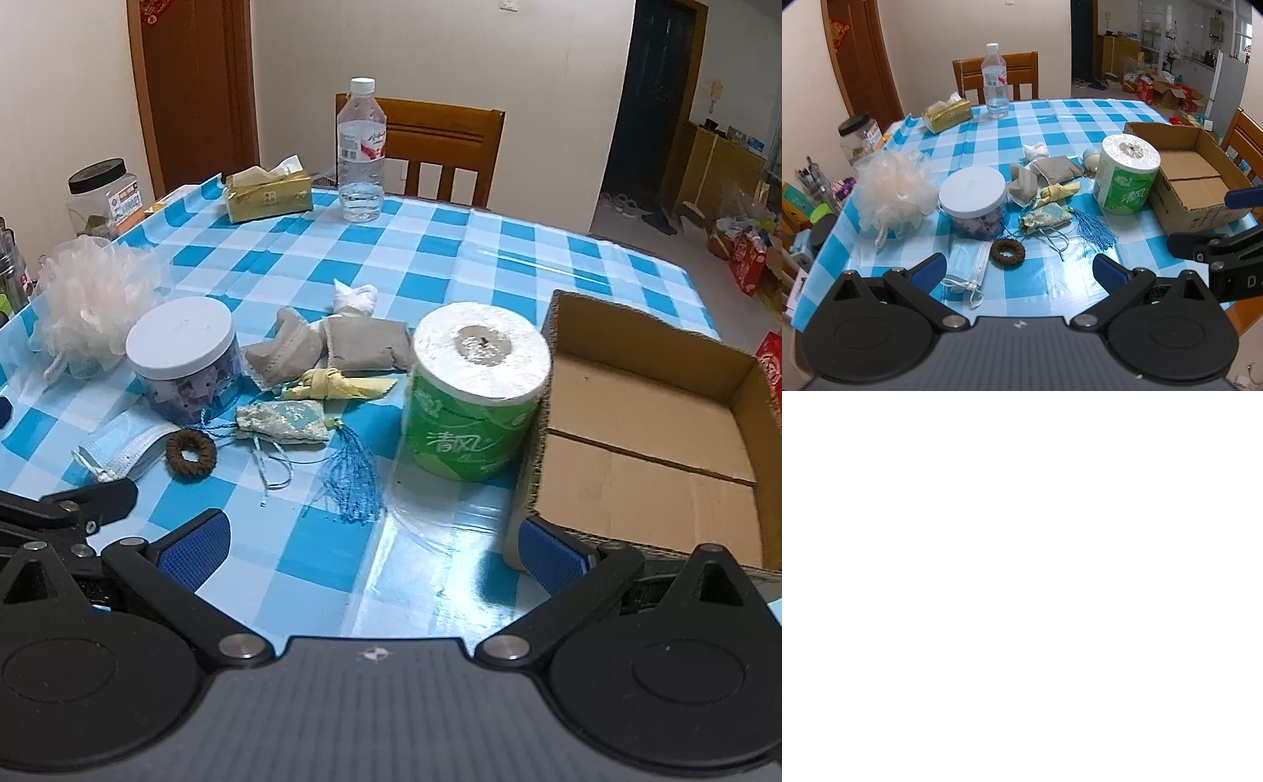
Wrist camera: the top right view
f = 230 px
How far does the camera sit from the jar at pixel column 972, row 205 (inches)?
11.0 in or so.
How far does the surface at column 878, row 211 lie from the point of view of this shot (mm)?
Its depth is about 271 mm.
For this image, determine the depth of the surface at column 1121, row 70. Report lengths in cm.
It's 299.2 cm away.
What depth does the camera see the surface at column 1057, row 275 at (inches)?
About 10.9 in.
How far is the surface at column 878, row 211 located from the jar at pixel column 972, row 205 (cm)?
It comes to 14.0 cm.
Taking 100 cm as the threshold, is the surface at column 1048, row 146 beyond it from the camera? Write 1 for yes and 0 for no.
0
